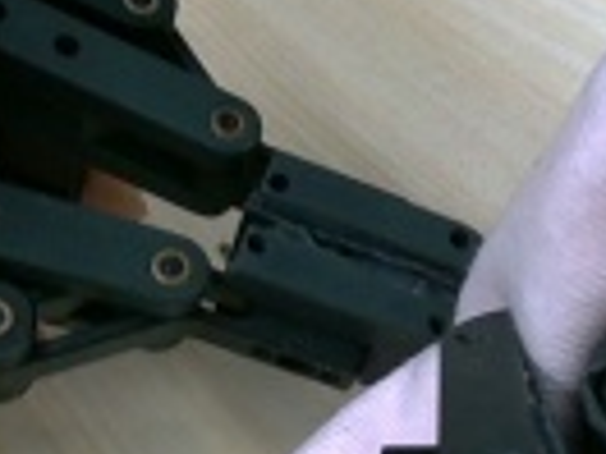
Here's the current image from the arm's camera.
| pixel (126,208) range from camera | 16.9 centimeters |
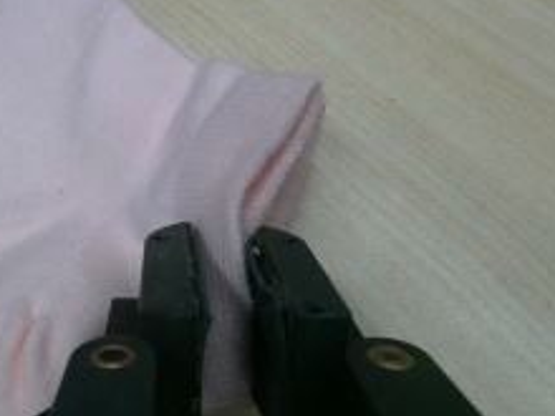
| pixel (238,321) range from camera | 8.8 centimeters |
